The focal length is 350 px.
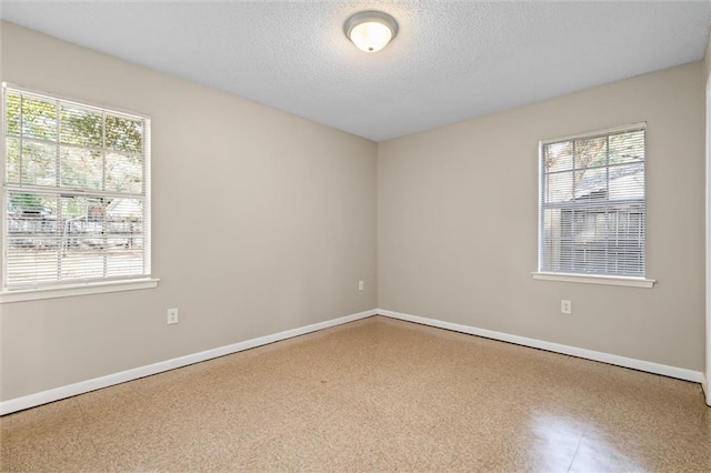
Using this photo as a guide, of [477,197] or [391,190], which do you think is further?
[391,190]

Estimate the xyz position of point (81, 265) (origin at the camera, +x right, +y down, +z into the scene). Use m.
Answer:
(-1.92, 0.21, 2.49)

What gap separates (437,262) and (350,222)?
1176 millimetres

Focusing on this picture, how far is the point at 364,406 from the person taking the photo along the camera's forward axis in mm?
2260

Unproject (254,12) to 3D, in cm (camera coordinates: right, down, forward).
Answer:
(-59, -132, 209)

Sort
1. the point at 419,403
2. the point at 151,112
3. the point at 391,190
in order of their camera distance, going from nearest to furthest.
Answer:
the point at 419,403 < the point at 151,112 < the point at 391,190

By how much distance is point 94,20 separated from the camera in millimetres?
2174

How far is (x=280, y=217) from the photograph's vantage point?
3713 mm

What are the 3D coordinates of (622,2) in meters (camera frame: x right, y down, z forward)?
(1.51, -1.32, 2.00)

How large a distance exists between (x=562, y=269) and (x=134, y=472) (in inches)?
138

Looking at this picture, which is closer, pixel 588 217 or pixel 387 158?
pixel 588 217

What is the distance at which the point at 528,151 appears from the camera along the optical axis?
350cm

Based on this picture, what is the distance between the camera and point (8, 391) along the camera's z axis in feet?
7.10

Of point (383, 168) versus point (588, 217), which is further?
point (383, 168)

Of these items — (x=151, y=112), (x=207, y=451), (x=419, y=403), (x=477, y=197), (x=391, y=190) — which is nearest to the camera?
(x=207, y=451)

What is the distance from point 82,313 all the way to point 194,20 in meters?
2.09

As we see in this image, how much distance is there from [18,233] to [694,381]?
189 inches

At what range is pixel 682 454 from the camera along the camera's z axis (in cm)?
177

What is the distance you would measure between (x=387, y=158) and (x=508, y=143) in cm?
160

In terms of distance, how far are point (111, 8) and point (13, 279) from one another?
1.76 metres

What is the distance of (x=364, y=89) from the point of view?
10.3 ft

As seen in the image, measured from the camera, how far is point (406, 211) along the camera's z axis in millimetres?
4543

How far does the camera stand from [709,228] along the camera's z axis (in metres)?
2.29
